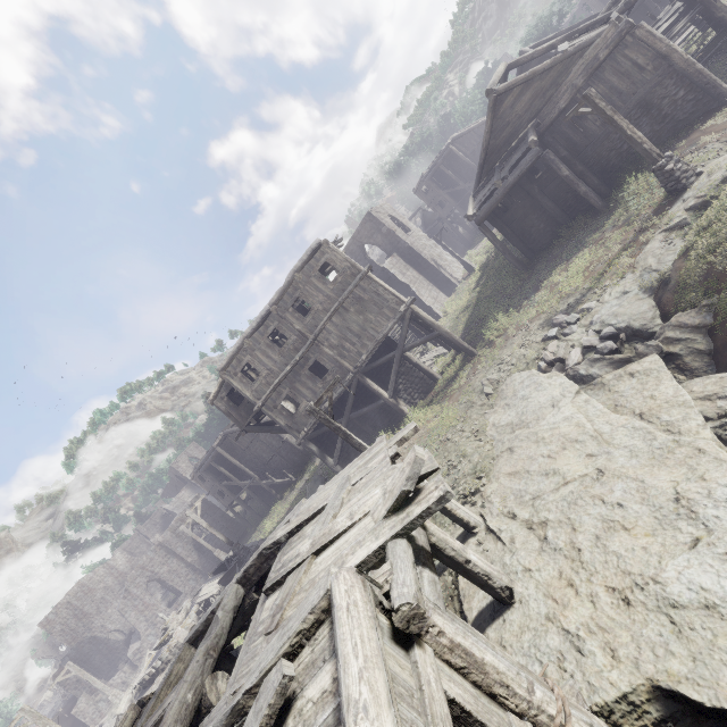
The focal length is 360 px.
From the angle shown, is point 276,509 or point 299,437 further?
point 276,509

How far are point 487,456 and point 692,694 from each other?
7.17m

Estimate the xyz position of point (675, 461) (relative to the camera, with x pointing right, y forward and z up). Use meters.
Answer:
(5.16, 6.01, -1.63)

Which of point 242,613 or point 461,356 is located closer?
point 242,613

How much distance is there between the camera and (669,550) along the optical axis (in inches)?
195

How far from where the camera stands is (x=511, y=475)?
9094 mm

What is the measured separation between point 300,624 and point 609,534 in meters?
4.99

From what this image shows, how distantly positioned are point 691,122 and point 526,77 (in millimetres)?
7427

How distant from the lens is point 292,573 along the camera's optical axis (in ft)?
17.9

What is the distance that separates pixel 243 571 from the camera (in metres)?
8.62

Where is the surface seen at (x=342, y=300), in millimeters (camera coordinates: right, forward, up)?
(-1094, 18922, 3282)

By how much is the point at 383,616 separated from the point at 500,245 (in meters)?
20.9

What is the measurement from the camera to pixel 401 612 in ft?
11.0

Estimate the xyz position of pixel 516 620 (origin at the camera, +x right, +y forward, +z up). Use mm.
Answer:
(2458, 5848, -4139)

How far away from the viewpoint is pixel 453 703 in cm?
322

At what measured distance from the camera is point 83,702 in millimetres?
33875

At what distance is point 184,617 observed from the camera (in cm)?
2352

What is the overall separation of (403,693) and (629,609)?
378 centimetres

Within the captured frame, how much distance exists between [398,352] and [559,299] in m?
7.92

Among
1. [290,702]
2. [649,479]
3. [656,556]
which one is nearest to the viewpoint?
[290,702]

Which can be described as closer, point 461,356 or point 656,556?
point 656,556

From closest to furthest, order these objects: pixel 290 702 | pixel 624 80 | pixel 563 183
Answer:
pixel 290 702 < pixel 624 80 < pixel 563 183

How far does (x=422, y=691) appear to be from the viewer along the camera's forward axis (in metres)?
3.00
